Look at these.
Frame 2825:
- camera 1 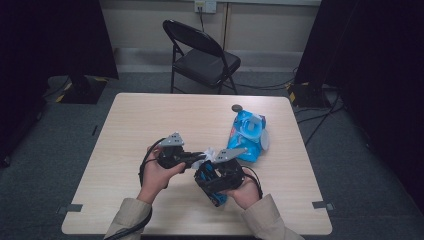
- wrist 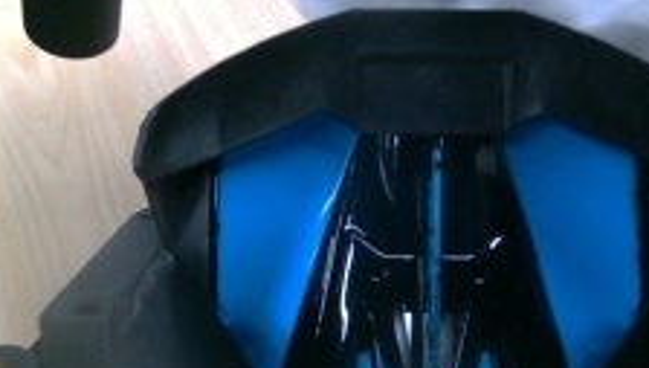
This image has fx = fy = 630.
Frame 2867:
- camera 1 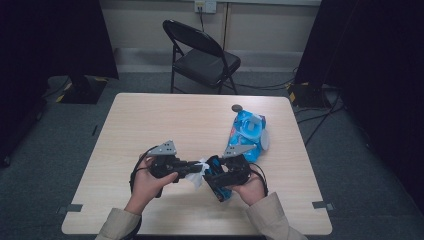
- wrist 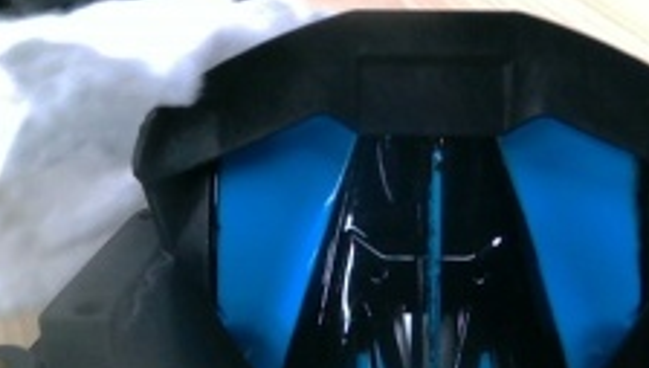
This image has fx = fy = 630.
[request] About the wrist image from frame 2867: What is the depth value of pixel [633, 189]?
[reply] About 6.9cm
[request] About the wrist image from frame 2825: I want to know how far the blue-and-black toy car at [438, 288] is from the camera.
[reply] About 7.4cm
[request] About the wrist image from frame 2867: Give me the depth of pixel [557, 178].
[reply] About 6.9cm
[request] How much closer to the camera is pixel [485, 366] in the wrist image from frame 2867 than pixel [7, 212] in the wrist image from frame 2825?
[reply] 17.6cm
